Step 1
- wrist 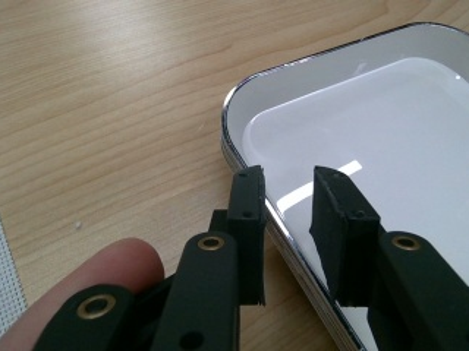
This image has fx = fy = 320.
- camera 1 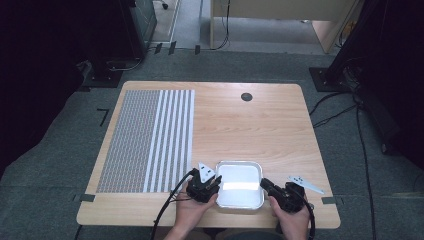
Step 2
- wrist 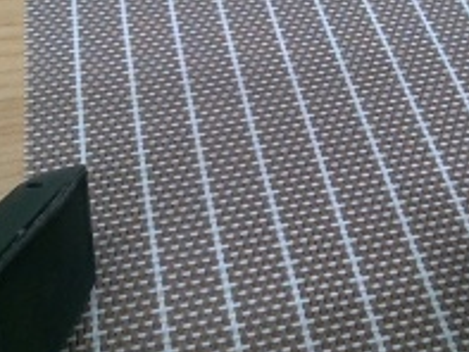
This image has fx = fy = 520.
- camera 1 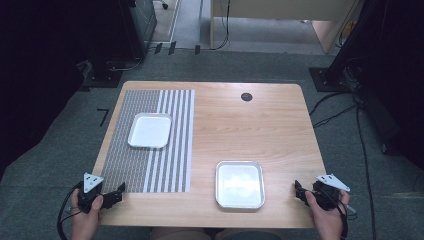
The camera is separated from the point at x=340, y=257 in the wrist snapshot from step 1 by 7.2 centimeters.
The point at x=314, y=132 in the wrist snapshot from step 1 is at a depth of 15.1 centimeters.
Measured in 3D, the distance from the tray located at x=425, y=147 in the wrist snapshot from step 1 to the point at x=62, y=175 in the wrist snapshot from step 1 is 17.2 centimeters.
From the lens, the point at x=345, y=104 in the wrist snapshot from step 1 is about 16.2 centimeters away.
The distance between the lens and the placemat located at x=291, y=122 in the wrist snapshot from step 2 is 11.8 centimeters.
